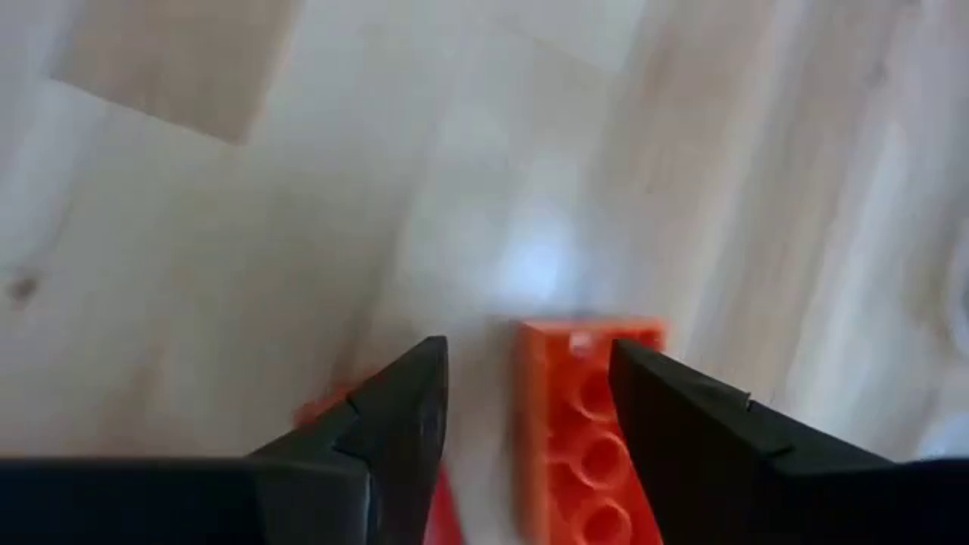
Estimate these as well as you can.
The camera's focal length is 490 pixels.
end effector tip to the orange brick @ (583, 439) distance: 0.026 m
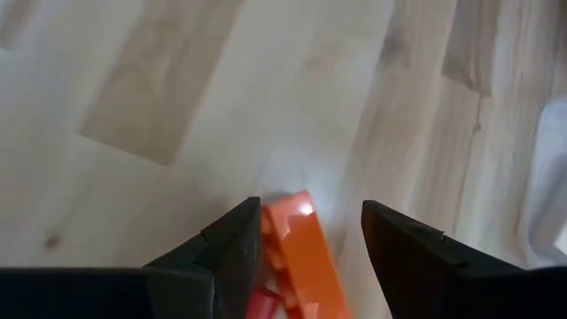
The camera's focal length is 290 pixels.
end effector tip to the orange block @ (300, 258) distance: 0.024 m
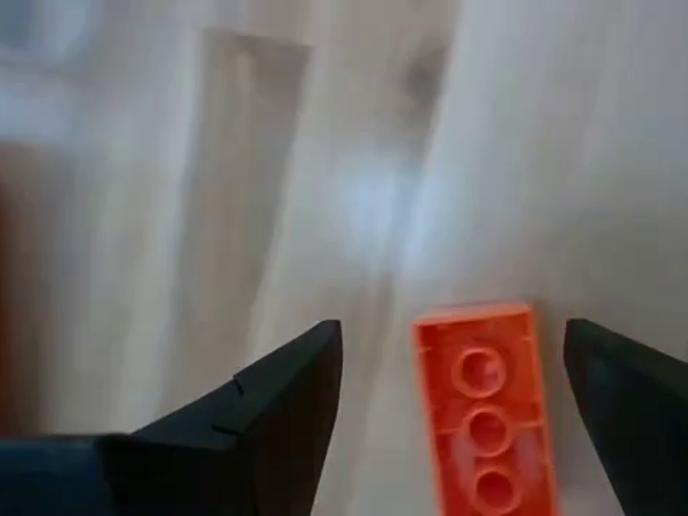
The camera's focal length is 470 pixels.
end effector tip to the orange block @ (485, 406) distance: 0.026 m
